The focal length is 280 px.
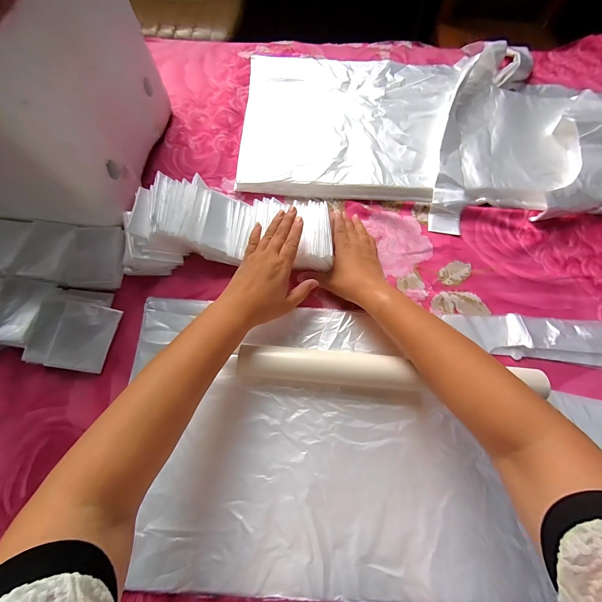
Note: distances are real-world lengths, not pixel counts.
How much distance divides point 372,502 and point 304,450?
0.299ft

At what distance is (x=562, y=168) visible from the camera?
1.474 ft

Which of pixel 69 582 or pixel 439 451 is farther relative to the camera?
pixel 439 451

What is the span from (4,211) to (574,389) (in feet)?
2.683

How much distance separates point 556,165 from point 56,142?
0.693 meters

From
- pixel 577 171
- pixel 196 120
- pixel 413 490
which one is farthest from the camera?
pixel 196 120

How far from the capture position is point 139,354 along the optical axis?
1.231 ft

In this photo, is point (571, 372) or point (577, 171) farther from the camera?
point (577, 171)

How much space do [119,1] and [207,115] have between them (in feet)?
0.563

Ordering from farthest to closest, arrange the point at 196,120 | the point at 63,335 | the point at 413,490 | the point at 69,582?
the point at 196,120
the point at 63,335
the point at 413,490
the point at 69,582

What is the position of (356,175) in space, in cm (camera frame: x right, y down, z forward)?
(8.8, -19.9, 44.9)

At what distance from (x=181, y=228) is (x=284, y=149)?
23.5cm

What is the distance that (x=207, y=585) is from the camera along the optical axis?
11.42 inches

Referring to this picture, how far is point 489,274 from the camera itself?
412mm

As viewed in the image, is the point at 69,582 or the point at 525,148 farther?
the point at 525,148

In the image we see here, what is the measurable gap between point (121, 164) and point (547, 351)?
2.094 feet

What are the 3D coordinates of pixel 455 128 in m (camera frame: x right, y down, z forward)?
(0.253, -0.283, 0.466)

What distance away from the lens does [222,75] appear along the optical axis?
55.8 cm

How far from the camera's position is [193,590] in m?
0.289

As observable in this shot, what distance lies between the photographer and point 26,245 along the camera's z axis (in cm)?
40.1

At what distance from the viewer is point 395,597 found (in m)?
0.287

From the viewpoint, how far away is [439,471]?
1.086ft

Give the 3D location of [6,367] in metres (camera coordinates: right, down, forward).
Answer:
(-0.380, 0.086, 0.366)
